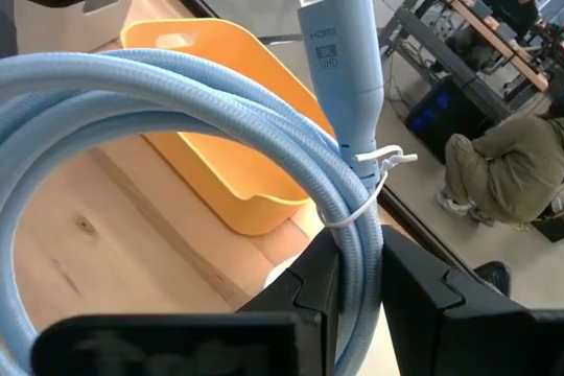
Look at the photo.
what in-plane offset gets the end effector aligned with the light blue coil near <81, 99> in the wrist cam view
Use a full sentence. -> The horizontal and vertical correction to target the light blue coil near <81, 99> is 2.8 in to the left and 1.8 in up.
